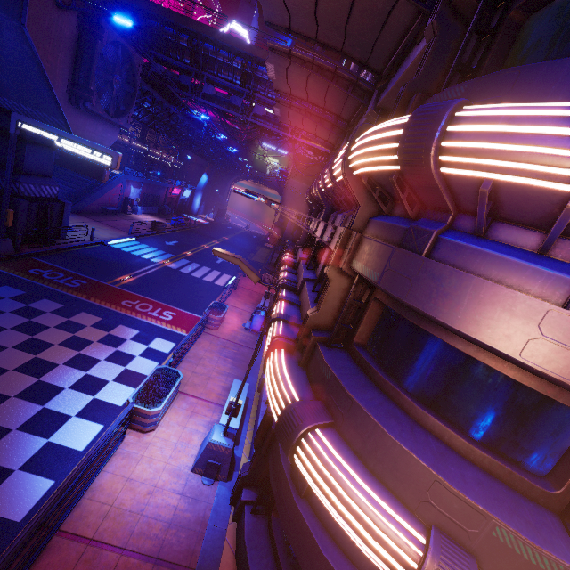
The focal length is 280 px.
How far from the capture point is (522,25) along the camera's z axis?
167 inches

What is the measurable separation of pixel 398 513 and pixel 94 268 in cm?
2062

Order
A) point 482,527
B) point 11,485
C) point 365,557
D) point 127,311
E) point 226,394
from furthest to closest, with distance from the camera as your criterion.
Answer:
point 127,311
point 226,394
point 11,485
point 365,557
point 482,527

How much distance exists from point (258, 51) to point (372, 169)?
87.6ft

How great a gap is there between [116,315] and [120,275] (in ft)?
18.3

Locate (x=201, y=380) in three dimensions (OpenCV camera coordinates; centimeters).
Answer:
(-344, 395, 1177)

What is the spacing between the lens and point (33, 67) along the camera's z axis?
13.0 m

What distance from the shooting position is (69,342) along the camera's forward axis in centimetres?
1135

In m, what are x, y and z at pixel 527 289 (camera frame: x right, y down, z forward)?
(2.76, 0.05, 3.25)

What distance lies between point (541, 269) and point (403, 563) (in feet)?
12.0

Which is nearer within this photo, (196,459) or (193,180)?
(196,459)

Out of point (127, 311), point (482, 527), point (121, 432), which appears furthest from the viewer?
point (127, 311)

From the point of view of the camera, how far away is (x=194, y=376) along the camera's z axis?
467 inches

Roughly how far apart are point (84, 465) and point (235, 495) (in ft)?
12.1

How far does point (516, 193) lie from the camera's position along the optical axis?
9.99ft

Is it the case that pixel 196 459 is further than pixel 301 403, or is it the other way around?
pixel 196 459

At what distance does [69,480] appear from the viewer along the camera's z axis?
5.66 meters

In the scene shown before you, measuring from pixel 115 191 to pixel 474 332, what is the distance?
38.5 m

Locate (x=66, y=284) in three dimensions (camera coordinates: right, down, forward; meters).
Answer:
(-11.77, -0.02, 15.34)

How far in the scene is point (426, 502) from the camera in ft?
11.5

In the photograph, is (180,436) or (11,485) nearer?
(11,485)

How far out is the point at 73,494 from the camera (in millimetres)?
6539

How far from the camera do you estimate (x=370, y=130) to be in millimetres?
4578
